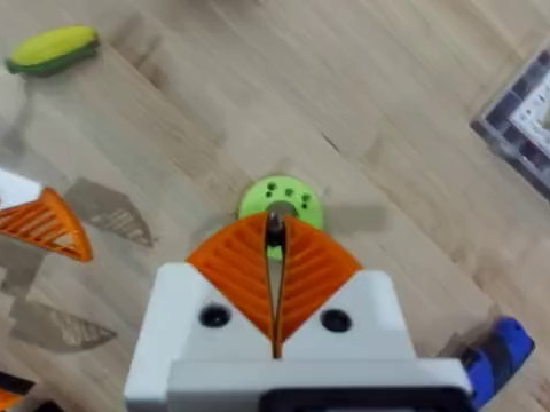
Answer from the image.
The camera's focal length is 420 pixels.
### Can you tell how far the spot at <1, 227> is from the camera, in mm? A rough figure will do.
273

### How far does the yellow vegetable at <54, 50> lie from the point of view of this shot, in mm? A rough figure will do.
411

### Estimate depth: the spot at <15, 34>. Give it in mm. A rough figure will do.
433

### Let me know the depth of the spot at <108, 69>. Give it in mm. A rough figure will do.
442

